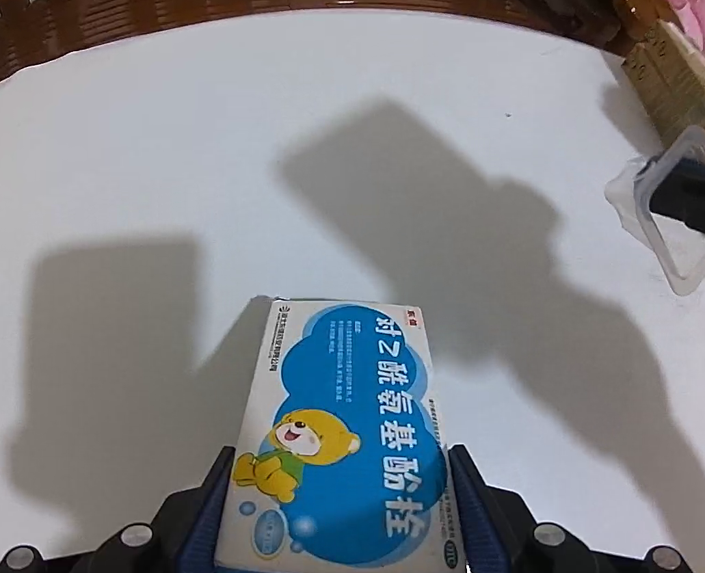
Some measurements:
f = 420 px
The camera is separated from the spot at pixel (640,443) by 186 millimetres.
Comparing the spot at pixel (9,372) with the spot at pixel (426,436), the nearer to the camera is the spot at pixel (426,436).
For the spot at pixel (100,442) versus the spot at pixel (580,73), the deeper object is the spot at pixel (580,73).
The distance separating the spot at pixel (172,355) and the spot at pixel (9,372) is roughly 96 millimetres.
